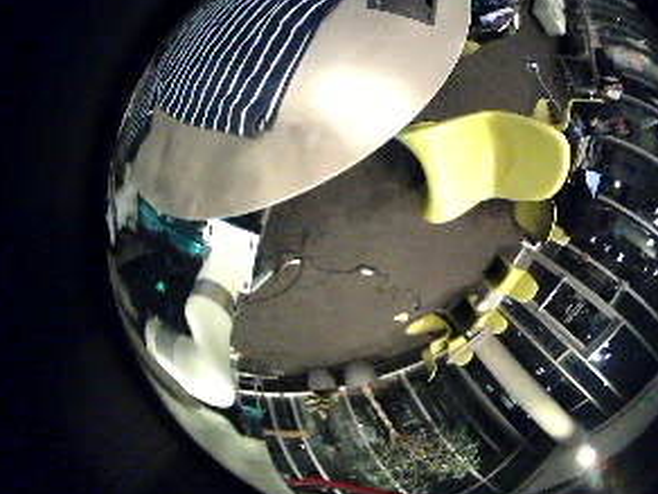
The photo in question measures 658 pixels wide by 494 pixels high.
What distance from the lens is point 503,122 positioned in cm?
31.9

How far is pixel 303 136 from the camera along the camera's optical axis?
0.246 metres

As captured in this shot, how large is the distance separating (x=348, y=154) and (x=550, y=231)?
1.220 m

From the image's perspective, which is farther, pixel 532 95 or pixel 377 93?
pixel 532 95

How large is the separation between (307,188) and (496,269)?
277.2cm

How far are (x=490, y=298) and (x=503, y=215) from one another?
1995mm

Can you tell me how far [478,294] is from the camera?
217.7 centimetres

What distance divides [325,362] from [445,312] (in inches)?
77.73

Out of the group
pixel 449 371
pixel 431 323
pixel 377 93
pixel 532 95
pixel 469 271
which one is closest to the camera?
pixel 377 93

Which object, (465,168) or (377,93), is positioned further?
(465,168)

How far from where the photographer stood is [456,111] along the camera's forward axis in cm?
68.3

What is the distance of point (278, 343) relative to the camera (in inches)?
80.14

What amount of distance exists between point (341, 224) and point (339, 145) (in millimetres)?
949

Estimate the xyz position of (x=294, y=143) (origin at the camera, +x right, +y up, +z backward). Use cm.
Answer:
(-6.7, 15.5, -25.1)

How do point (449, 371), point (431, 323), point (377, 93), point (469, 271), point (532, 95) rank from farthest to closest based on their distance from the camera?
point (449, 371), point (431, 323), point (469, 271), point (532, 95), point (377, 93)

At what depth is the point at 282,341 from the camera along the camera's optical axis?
2011 millimetres

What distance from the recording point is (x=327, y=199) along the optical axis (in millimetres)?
1096

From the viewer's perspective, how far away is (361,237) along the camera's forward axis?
4.172ft

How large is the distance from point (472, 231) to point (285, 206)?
1764mm

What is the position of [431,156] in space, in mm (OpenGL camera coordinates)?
(383, 367, -529)

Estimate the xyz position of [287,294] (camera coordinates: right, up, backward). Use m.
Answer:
(-0.376, -0.403, -1.555)

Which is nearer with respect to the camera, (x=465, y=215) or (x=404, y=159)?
(x=404, y=159)

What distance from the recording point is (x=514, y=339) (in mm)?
2342
